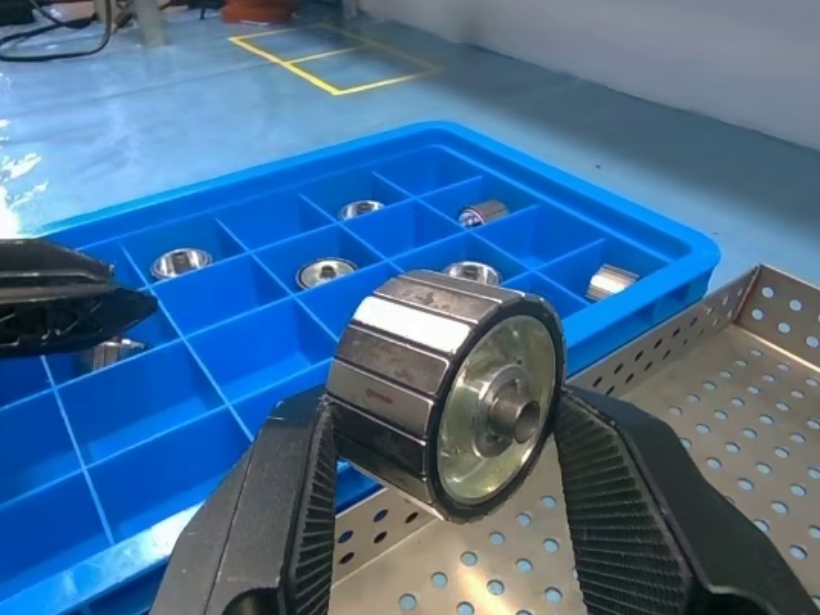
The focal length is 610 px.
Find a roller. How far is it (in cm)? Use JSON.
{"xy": [444, 390], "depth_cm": 8.5}
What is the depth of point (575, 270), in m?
0.325
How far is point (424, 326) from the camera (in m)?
0.091
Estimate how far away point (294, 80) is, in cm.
71.3
